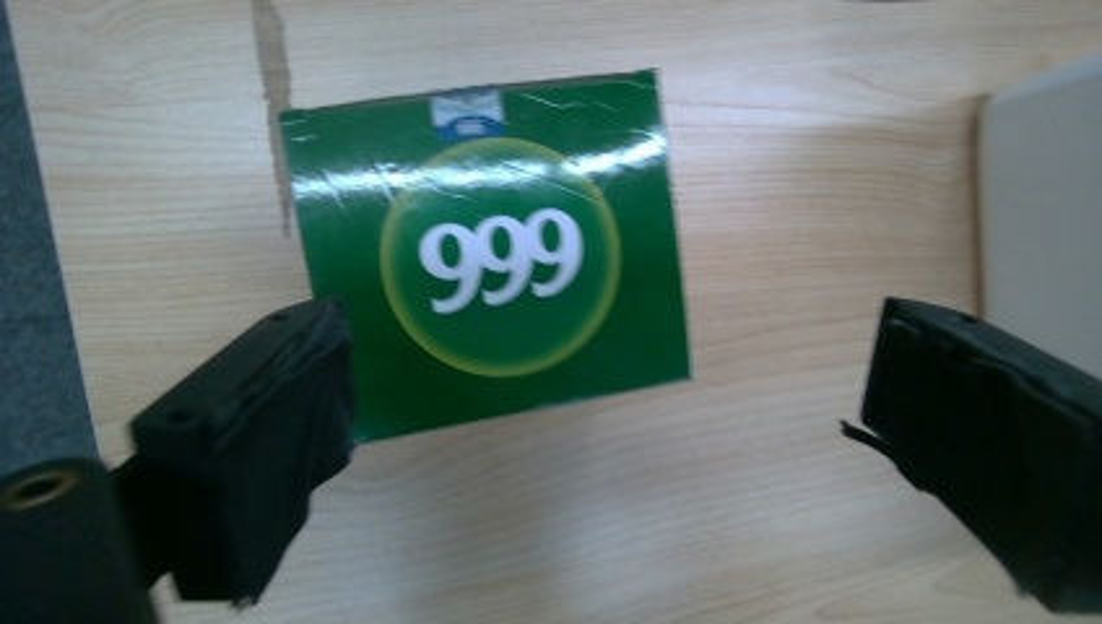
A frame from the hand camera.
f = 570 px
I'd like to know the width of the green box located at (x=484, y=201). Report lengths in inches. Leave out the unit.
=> 3.3
